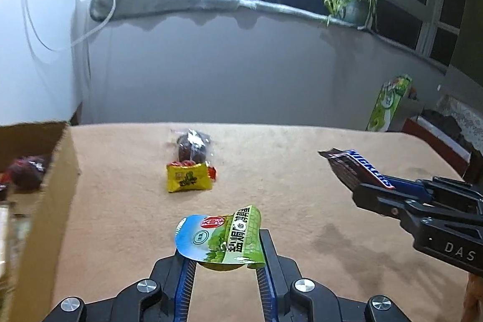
If an editor dragged the two together until they overlapped, respecting occlusion by depth, which of the green packet @ [222, 241] or the dark snack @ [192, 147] would get covered?
=> the dark snack
With a depth crop keeping only points closer than some threshold, which of the dark snack or the green packet @ [222, 241] could be kept while the other is removed?
=> the green packet
After rotating the image 180 degrees, would the green packet @ [222, 241] be shown lower than the dark snack?
=> no
